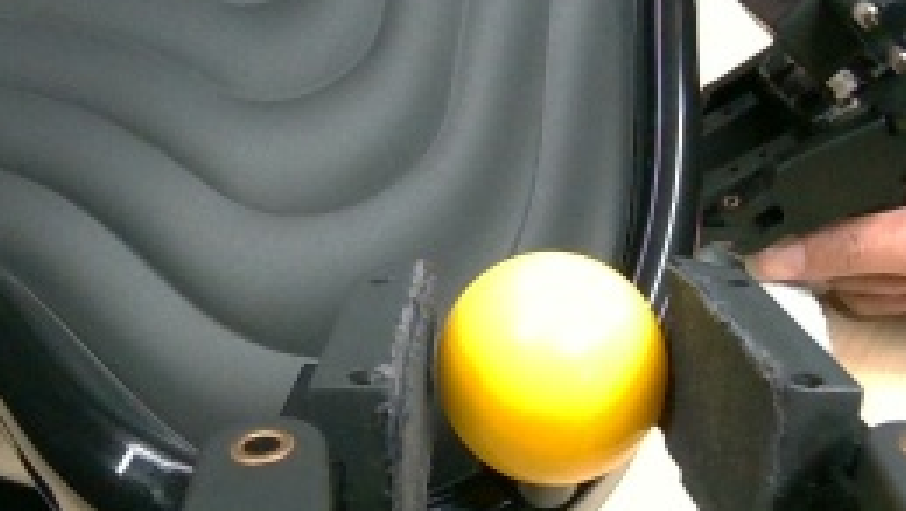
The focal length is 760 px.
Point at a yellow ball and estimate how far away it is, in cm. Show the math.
Pixel: (550, 355)
Edge pixels: (552, 253), (552, 484)
Apparent size = 484 - 253 = 231 px
Real size ~ 2.9 cm
Distance = focal length * real size / apparent size = 760 * 2.9 / 231 = 9.5 cm
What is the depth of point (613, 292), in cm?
9.6
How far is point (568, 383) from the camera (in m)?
0.089
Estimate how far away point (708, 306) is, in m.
0.087
